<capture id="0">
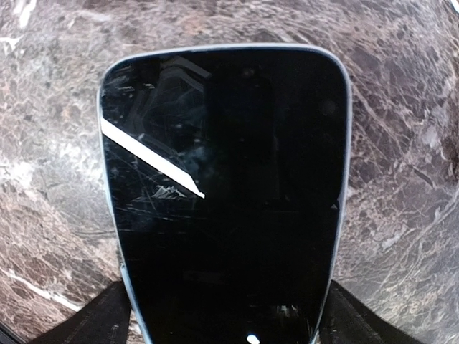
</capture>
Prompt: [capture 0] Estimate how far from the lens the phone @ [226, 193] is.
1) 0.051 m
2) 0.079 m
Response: 2)

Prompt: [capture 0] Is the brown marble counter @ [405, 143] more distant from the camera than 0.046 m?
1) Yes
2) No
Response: 1)

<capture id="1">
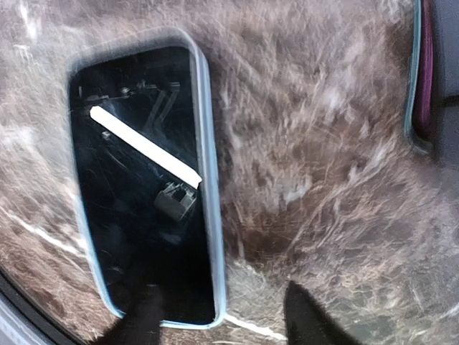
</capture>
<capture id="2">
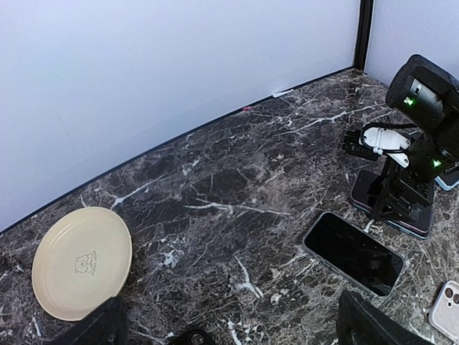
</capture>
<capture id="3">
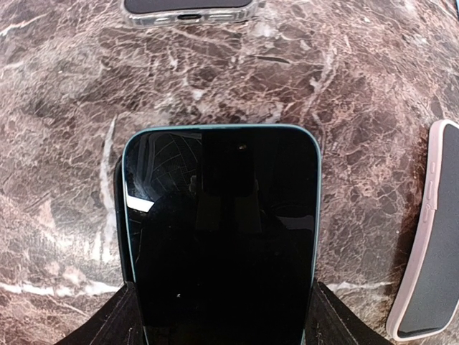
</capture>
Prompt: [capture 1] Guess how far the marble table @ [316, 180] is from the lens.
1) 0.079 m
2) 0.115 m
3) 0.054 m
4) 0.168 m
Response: 2)

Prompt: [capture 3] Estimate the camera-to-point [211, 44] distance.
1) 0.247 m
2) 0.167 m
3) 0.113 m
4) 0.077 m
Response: 3)

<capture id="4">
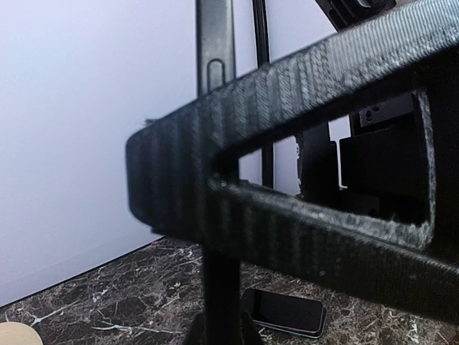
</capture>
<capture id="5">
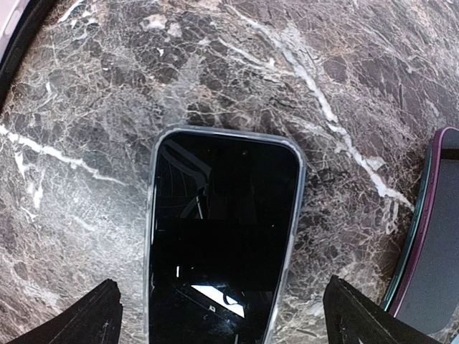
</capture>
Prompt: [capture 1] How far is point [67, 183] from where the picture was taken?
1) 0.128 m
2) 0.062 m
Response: 1)

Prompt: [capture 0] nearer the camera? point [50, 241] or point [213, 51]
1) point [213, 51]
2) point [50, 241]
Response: 1)

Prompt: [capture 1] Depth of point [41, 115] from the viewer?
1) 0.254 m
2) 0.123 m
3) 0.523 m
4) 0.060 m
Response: 2)

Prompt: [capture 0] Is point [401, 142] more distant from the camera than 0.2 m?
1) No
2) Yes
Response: 1)

